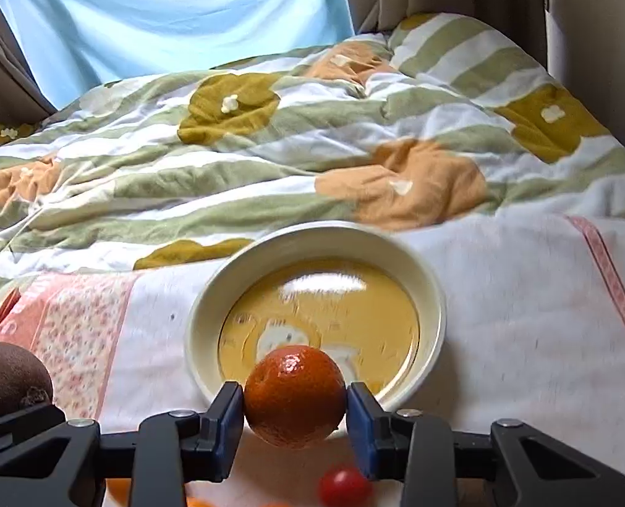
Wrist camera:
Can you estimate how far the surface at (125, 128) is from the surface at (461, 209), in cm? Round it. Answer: 83 cm.
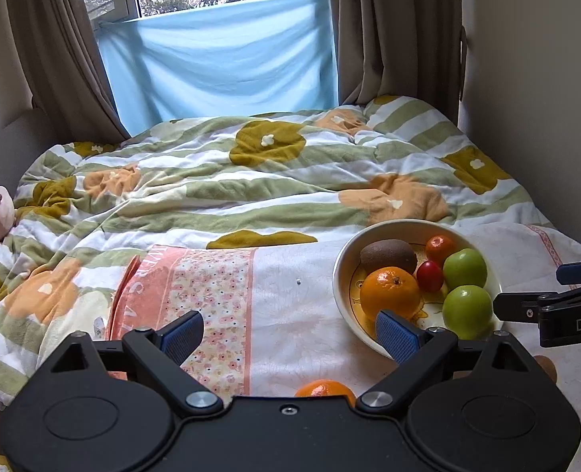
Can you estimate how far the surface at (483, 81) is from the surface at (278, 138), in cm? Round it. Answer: 95 cm.
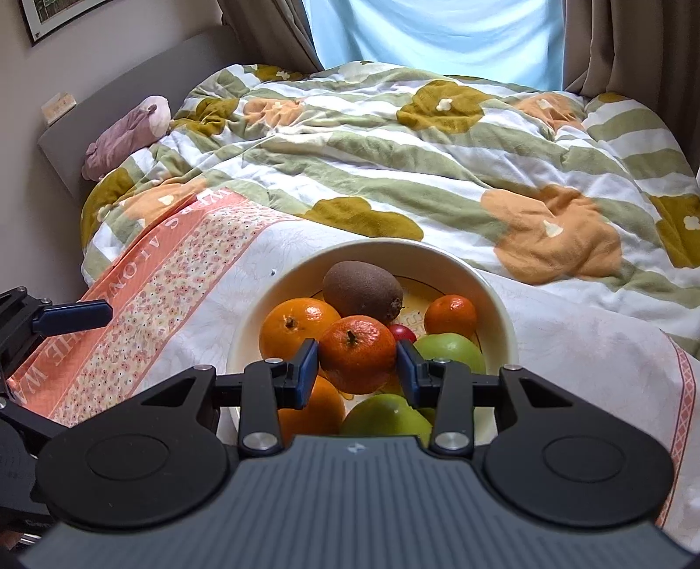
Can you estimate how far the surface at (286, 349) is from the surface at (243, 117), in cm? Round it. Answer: 103 cm.
